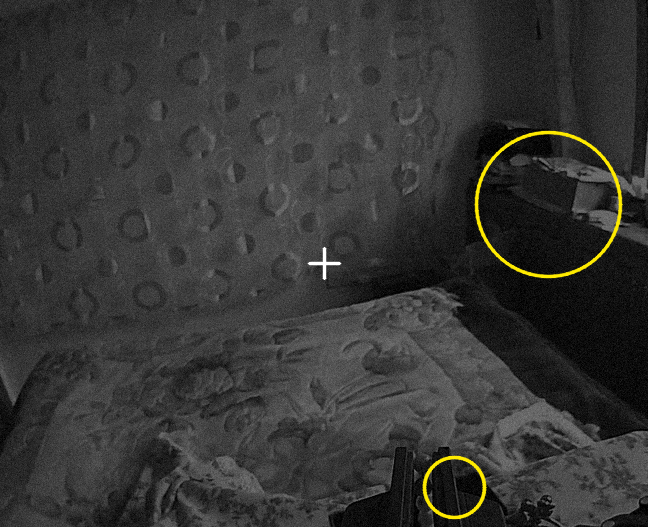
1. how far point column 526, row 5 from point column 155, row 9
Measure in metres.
1.81 meters
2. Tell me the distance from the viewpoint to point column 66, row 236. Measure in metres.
1.80 meters
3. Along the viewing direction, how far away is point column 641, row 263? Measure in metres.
1.24 meters
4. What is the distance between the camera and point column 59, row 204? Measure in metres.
1.76 meters
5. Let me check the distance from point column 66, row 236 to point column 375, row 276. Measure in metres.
1.48 meters
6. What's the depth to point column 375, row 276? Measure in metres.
2.22 meters
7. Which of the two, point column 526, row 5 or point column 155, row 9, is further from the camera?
point column 526, row 5
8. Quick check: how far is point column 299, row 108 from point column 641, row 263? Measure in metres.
1.50 meters
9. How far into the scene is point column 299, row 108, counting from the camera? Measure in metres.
1.93 meters
